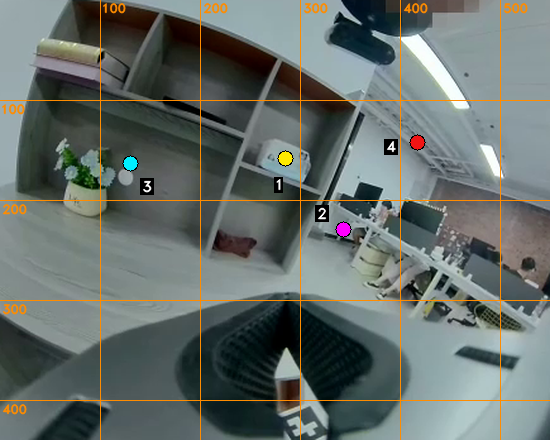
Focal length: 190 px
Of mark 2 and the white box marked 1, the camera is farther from mark 2.
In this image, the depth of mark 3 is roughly 0.46 m.
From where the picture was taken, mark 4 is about 3.44 m away.
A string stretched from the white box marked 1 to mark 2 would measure 3.80 m.
